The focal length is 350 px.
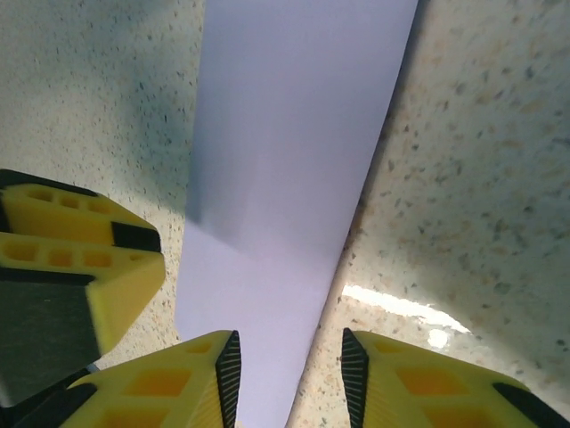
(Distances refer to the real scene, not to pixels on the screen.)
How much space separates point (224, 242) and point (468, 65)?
122mm

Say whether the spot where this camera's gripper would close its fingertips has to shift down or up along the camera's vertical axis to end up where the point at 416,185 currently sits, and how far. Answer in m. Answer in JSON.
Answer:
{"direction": "up", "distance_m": 0.044}

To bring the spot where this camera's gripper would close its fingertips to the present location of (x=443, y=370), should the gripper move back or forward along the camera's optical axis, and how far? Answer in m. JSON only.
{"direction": "back", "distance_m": 0.024}

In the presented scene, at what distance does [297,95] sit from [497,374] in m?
0.100

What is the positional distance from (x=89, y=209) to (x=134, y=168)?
0.227 feet

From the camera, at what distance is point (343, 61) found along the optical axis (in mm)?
109

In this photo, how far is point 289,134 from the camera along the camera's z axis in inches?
5.09

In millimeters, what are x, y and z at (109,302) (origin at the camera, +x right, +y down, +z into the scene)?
(-62, 30, 123)

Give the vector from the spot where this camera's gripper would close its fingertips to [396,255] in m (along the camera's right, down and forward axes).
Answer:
(0.033, -0.023, 0.016)

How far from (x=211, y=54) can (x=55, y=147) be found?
24.7 cm

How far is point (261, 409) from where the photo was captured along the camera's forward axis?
0.573ft

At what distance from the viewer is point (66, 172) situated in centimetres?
31.2

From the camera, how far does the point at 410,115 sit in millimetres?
98

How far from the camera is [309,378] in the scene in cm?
14.6

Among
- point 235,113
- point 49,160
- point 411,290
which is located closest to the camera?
point 411,290

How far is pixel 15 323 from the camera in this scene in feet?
0.355

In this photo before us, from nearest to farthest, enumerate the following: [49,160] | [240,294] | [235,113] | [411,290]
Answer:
[411,290] → [235,113] → [240,294] → [49,160]

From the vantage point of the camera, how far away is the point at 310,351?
0.143m

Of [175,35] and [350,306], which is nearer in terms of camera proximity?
[350,306]

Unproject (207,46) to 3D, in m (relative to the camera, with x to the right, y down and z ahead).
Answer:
(-0.035, -0.074, 0.151)

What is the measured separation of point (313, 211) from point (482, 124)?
0.200ft

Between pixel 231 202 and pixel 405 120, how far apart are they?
0.286 feet

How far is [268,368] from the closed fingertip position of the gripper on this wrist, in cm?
8.1

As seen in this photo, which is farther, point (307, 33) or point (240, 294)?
point (240, 294)

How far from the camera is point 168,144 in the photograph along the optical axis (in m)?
0.186

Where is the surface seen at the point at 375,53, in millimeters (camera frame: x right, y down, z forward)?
(26, -48, 102)

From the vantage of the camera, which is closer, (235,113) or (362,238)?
(362,238)
